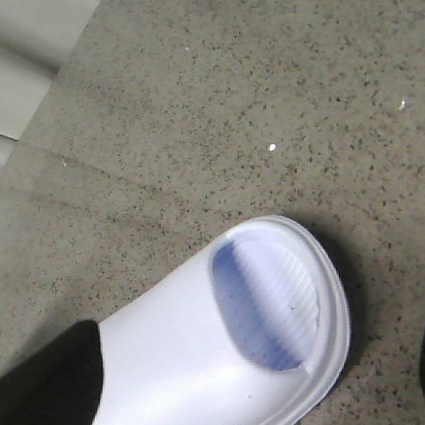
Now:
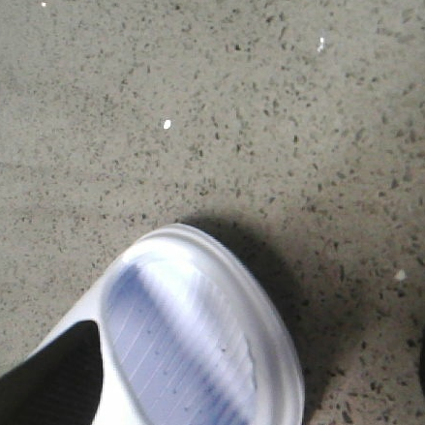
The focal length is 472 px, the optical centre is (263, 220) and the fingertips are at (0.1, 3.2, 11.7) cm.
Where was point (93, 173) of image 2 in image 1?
[203, 178]
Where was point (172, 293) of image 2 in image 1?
[258, 266]
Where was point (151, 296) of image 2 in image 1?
[241, 267]
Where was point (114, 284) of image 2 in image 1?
[218, 251]
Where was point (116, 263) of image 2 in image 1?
[221, 237]
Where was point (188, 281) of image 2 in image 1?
[274, 256]
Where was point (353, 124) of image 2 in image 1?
[417, 161]
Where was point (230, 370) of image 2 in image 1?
[296, 322]
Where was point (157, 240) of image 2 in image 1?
[257, 223]
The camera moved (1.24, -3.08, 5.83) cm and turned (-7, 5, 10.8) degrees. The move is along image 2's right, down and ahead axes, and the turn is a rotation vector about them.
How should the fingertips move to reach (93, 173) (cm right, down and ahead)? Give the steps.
Match in image 1: (203, 178)
Lens distortion: small
Without the rotation = (203, 178) rotated by (7, -5, -10.8) degrees = (147, 135)
Disparity in x = 147 - 93 = 54 px
Pixels from centre = 147 - 263 = -116 px
Depth = (focal length * move right - pixels from centre * move ahead) / disparity = (472 * 1.24 - (-116) * 5.83) / 54 = (585.28 - (-676.28)) / 54 = 1261.56 / 54 = 23.4 cm
Right of the camera = (x - centre x) * depth / focal length = (93 - 263) * 23.4 / 472 = -8.4 cm
Down from the camera = (y - centre y) * depth / focal length = (173 - 220) * 23.4 / 472 = -2.3 cm
From the fingertips = (right, down, depth) - fingertips = (-8.4, -2.3, 23.4) - (0.1, 3.2, 11.7) = (-8.5, -5.5, 11.7) cm
Between the fingers? no
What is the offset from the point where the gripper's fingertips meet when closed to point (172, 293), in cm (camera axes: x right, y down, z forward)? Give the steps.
Match in image 1: (258, 266)
Lens distortion: small
Without the rotation = (258, 266) rotated by (7, -5, -10.8) degrees = (220, 213)
Disparity in y = 213 - 293 = -80 px
Pixels from centre = 213 - 220 = -7 px
Depth = (focal length * move down - pixels from centre * move ahead) / disparity = (472 * (-3.08) - (-7) * 5.83) / (-80) = (-1453.76 - (-40.81)) / (-80) = -1412.95 / (-80) = 17.7 cm
Right of the camera = (x - centre x) * depth / focal length = (172 - 263) * 17.7 / 472 = -3.4 cm
Down from the camera = (y - centre y) * depth / focal length = (293 - 220) * 17.7 / 472 = 2.7 cm
From the fingertips = (right, down, depth) - fingertips = (-3.4, 2.7, 17.7) - (0.1, 3.2, 11.7) = (-3.5, -0.5, 6.0) cm
Between the fingers? no
